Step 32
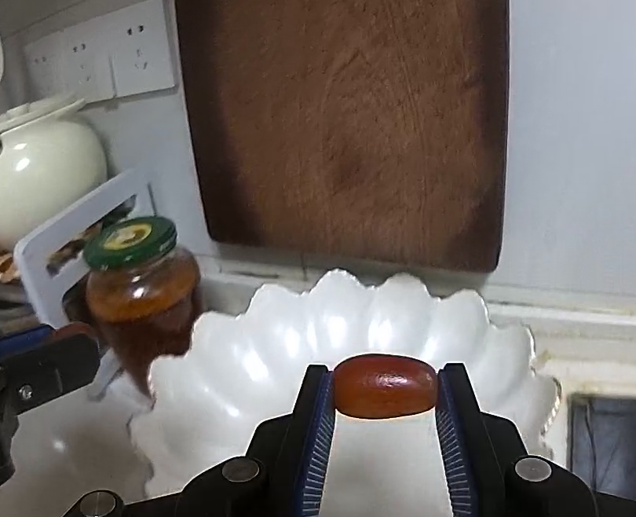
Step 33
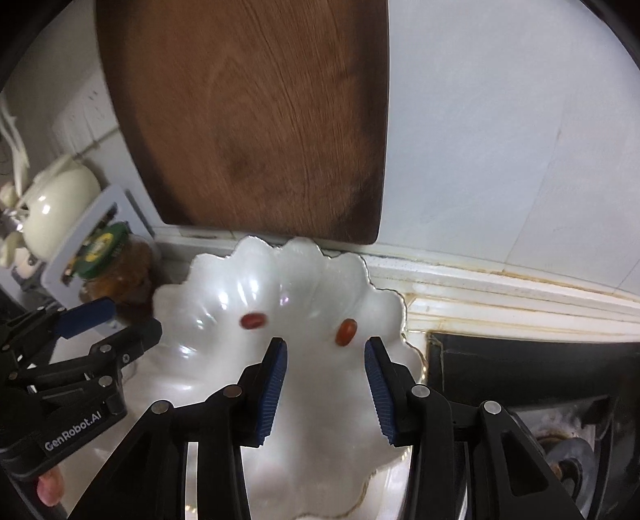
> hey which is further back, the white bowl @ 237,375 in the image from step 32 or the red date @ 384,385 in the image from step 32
the white bowl
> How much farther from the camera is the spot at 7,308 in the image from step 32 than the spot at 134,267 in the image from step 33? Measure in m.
0.186 metres
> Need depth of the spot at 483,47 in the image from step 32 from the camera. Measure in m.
around 0.281 metres
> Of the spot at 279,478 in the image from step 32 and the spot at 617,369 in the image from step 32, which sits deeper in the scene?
the spot at 617,369 in the image from step 32
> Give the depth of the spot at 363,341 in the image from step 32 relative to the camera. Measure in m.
around 0.416 metres
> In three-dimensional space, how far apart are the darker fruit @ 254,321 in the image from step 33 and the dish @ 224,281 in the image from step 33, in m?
around 0.057 metres
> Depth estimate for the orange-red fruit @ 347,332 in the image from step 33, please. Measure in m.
around 0.241 metres
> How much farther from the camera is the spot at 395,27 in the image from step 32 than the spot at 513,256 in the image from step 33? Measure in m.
0.081 metres
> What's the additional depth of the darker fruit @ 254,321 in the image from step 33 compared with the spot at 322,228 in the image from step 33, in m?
around 0.047 metres
